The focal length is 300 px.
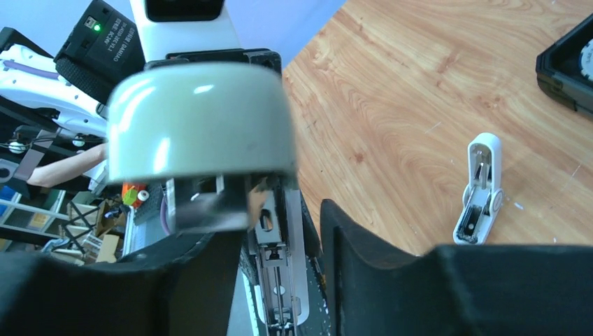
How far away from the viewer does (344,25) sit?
0.590 meters

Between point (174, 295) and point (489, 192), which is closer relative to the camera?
point (174, 295)

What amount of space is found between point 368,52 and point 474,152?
12.08 inches

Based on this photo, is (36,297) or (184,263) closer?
(36,297)

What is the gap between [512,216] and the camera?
0.279 meters

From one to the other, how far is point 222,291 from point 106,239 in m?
3.261

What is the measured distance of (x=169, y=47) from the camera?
6.71 inches

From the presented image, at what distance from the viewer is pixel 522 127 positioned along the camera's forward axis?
305 millimetres

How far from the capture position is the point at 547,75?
265 millimetres

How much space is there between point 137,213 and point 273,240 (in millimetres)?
853

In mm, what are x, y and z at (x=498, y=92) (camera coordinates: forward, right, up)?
(335, 232, 84)

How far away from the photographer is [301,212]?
167 millimetres

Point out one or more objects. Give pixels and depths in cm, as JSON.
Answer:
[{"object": "pale metal magazine", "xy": [278, 255], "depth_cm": 15.1}]

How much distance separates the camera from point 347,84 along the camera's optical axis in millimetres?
512

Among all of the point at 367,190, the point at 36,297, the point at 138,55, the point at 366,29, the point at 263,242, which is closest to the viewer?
the point at 36,297

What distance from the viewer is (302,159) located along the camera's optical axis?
1.681 feet

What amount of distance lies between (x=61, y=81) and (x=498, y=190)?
479 millimetres

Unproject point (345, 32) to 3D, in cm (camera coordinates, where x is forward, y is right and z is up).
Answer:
(57.9, 10.0, 25.9)
